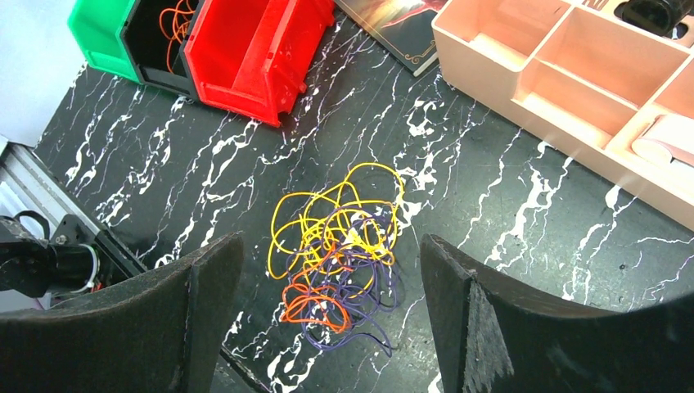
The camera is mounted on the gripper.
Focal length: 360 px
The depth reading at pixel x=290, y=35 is 0.370 m.
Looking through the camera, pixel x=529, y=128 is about 0.325 m away.
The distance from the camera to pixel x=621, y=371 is 0.046 m.
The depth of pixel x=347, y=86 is 0.408 m.
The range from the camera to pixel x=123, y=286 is 0.088 m.
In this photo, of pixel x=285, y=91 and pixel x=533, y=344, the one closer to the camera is pixel x=533, y=344.
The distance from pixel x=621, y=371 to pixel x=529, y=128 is 0.320 m.
